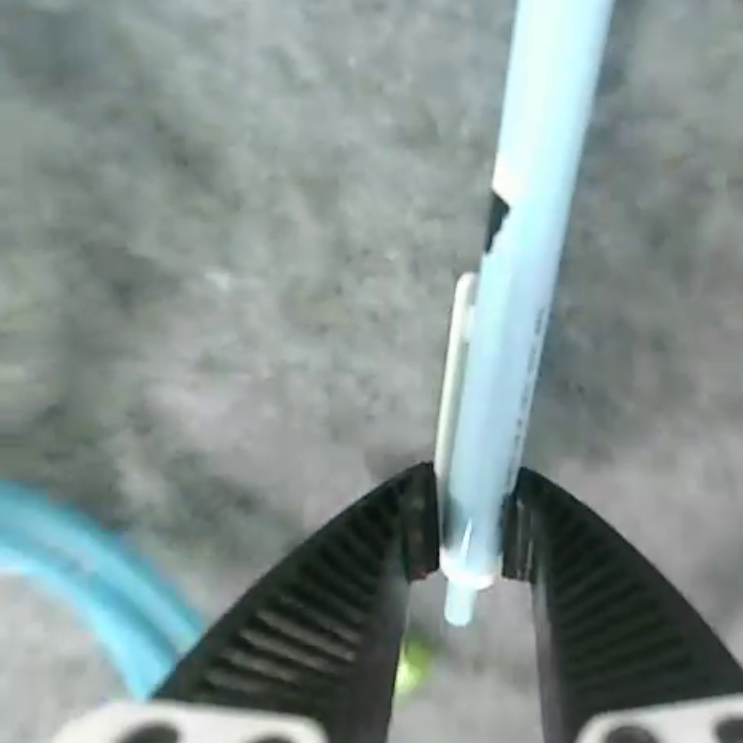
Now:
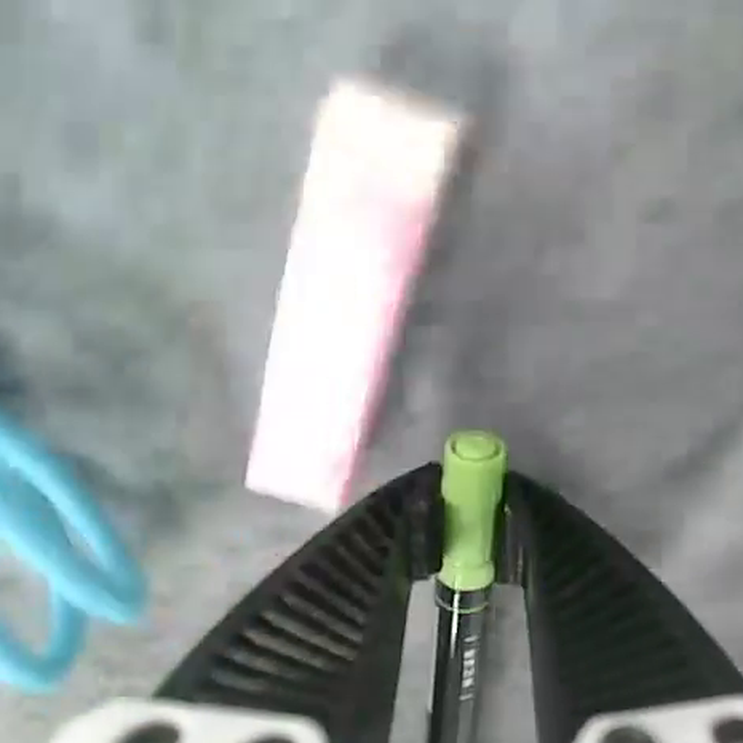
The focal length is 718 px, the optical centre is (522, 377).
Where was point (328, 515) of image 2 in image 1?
hidden
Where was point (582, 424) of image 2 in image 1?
hidden
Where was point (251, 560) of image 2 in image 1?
hidden
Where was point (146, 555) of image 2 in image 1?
hidden
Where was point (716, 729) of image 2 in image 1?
on the gripper
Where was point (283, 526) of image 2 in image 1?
hidden
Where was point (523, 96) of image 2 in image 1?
[584, 370]
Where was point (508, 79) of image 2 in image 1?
[575, 358]
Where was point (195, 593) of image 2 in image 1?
hidden
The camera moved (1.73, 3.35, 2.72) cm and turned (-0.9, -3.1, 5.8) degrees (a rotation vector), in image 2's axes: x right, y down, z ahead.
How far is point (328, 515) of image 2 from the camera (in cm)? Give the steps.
In image 1: hidden, so can't triangulate
Estimated depth ~ 13.4 cm
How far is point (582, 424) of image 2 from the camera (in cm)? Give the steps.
In image 1: hidden, so can't triangulate
Estimated depth ~ 12.2 cm
